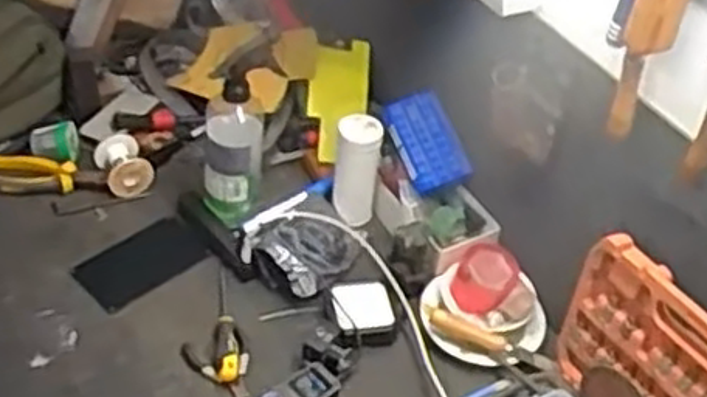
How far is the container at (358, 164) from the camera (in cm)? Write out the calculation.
Opposite edges: (363, 113), (352, 227)
True span ≈ 13.5 cm
Apparent span = √((363 − 352)² + (227 − 113)²) = 115 px
Focal length ≈ 980 px
Depth = focal length × true span / apparent span = 980 × 13.5 / 115 = 115.0 cm
